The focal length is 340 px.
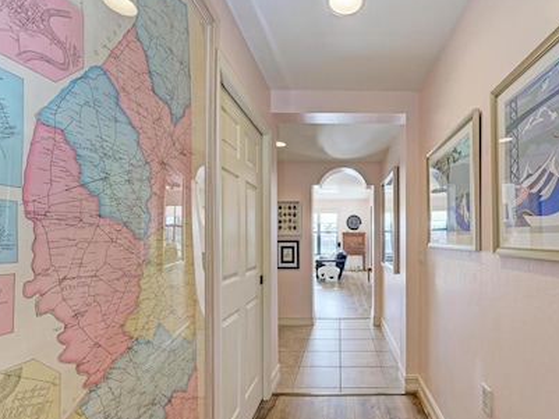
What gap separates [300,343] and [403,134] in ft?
8.45

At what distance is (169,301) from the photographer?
3.83ft

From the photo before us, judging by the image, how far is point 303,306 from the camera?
185 inches

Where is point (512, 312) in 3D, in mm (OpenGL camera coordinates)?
(846, -374, -1062)

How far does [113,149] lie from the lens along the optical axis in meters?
0.94

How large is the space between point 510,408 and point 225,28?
6.70 feet

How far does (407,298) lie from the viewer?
2.48 metres

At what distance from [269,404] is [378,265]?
8.87ft

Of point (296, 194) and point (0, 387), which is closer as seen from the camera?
point (0, 387)

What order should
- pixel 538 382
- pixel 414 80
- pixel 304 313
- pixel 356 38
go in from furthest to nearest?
pixel 304 313 → pixel 414 80 → pixel 356 38 → pixel 538 382

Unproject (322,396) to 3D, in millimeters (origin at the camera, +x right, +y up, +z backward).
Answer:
(350, -1448, -2492)

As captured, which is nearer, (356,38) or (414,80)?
(356,38)

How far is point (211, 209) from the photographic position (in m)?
1.51

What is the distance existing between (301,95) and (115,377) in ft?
7.37

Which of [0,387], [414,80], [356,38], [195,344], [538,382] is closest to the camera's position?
[0,387]

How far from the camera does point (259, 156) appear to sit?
262 cm

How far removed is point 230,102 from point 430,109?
52.6 inches

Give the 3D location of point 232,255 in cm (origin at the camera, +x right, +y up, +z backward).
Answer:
(-24, -27, -196)

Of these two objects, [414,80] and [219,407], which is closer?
[219,407]

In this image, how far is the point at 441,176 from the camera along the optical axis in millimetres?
1935

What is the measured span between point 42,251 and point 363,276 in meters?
9.78

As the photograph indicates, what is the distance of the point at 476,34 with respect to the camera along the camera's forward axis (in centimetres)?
147

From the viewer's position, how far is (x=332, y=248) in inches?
464
